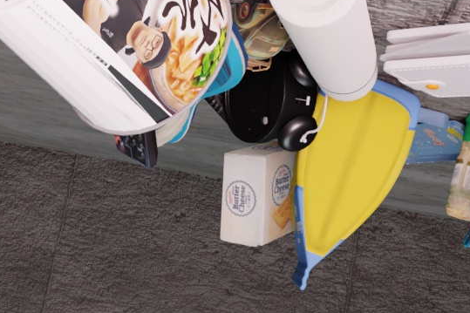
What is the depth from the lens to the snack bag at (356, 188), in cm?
79.9
